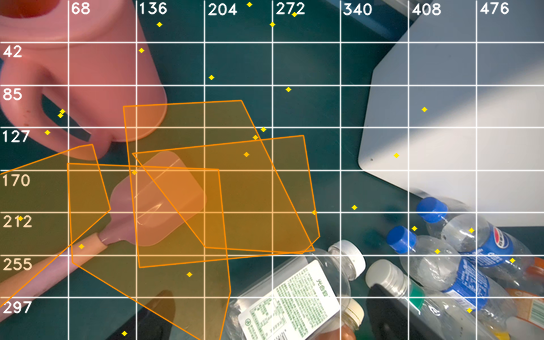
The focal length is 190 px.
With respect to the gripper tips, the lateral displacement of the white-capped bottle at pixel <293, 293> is 3 cm to the right.
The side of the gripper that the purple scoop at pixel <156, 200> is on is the left.
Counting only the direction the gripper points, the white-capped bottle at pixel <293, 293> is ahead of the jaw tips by 6 cm.
